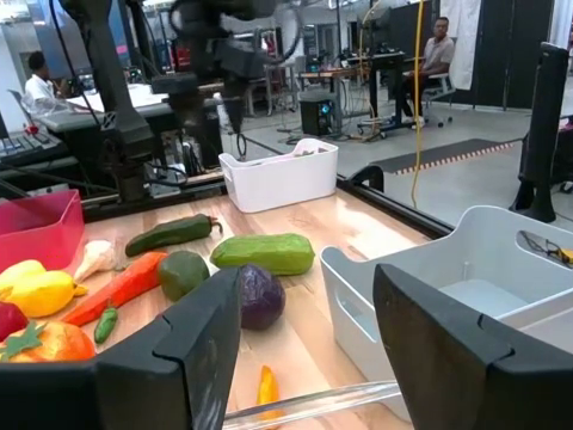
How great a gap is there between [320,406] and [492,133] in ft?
16.268

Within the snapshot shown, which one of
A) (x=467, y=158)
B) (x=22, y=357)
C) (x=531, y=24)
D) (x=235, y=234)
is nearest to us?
(x=22, y=357)

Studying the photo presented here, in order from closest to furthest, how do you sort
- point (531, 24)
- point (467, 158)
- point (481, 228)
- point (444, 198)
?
point (481, 228)
point (444, 198)
point (467, 158)
point (531, 24)

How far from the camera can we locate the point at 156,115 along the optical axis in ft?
3.659

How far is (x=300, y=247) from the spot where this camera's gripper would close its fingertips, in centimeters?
33.5

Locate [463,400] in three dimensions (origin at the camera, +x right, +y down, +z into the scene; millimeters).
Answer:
(30, 31, 65)

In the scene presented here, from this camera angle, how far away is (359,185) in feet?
2.273

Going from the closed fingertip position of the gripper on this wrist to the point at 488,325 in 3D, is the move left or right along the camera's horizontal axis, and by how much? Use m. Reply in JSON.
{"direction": "right", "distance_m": 0.030}

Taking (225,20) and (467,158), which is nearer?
(225,20)

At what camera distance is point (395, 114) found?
187.15 inches

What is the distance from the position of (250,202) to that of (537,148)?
2.471 metres

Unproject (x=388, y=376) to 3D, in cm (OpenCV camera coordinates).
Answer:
(6.9, 10.9, 26.2)

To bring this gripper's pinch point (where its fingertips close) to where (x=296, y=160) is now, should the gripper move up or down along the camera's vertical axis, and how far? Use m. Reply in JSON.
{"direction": "up", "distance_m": 0.110}

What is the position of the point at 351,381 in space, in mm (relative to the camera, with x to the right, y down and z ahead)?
(50, 128, 298)

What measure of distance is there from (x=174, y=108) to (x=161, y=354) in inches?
19.36

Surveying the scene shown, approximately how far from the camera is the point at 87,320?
403mm

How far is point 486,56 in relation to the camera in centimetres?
469.4

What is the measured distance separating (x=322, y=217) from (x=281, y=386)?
337 millimetres

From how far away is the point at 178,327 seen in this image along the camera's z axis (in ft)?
0.225

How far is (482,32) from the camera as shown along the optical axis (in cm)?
463.5

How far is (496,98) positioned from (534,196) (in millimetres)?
2577

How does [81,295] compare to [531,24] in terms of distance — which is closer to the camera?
[81,295]

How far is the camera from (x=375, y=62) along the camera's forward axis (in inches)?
162.30

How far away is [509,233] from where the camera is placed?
0.372 metres

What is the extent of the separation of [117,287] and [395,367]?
40.1 centimetres

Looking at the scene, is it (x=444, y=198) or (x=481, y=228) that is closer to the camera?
(x=481, y=228)

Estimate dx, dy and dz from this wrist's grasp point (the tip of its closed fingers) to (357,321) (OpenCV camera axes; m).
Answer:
(0.046, 0.060, 0.180)
